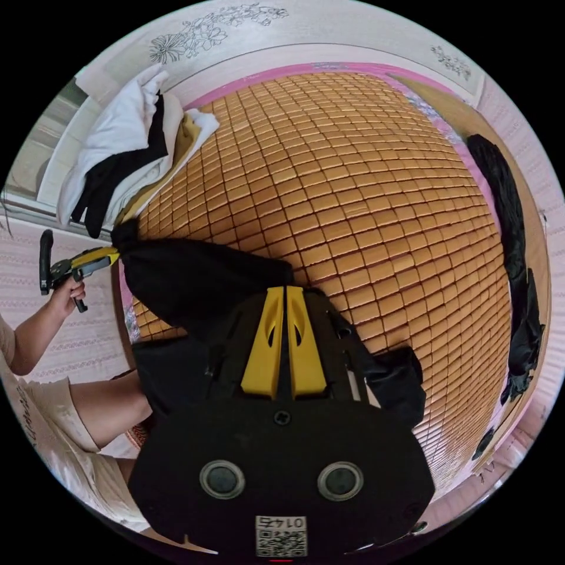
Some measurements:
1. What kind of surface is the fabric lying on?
It's lying on a tan-brown mat made of many small rectangular tiles, with pink edging.
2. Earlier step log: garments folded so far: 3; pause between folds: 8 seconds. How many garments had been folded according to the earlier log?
The log says 3 garments had been folded.
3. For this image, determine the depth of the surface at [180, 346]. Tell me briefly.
Around 25.1 centimeters.
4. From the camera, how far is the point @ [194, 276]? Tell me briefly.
Looks like 24.1 centimeters.
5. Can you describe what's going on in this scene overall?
A fisheye view looks past a black gripper with yellow fingers onto a brown tiled mat. At the left, a person holds another gripper by a piece of black fabric. A pile of white, black and tan fabric sits at the upper left, and more black fabric lies along the right edge.
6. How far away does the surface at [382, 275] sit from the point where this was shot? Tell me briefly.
Estimated at 20.8 centimeters.
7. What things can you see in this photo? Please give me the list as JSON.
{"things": ["tiled mat", "pile of white, black and tan fabric", "black fabric held by a gripper", "black fabric along the right edge", "black gripper with yellow fingers", "second hand-held gripper", "person's arm and leg", "QR code label", "white panel with floral line drawings"]}
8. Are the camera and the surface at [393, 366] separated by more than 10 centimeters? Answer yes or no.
yes
